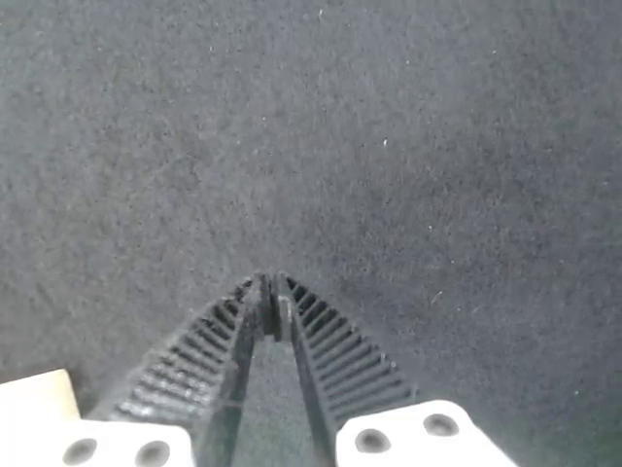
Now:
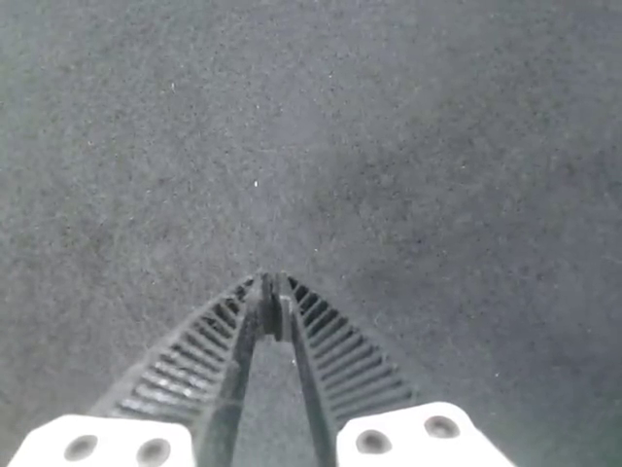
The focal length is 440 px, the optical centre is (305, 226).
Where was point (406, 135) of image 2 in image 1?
[555, 137]
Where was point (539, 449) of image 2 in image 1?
out of view
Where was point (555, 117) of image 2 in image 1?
out of view
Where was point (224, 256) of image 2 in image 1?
[329, 209]
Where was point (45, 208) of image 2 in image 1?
[142, 105]
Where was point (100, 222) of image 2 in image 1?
[202, 137]
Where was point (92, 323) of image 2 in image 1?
[167, 241]
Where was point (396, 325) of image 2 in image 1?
[489, 324]
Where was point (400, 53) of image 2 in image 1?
[573, 51]
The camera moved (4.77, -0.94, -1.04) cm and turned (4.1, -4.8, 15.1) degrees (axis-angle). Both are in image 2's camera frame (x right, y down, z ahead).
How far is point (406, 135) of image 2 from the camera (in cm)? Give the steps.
In image 1: (555, 137)
Lens distortion: small
With the camera's turn undone = (555, 137) rotated by (-4.1, 4.8, -15.1) degrees = (571, 97)
Parallax in x = 571 − 406 = 165 px
Pixels from centre = 571 − 305 = 266 px
Depth = (focal length × move right − pixels from centre × move ahead) ÷ parallax = (440 × 4.77 − 266 × (-1.04)) ÷ 165 = (2098.8 − (-276.64)) ÷ 165 = 2375.44 ÷ 165 = 14.4 cm
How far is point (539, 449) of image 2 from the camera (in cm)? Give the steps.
In image 1: out of view, so can't triangulate
Depth ≈ 13.6 cm
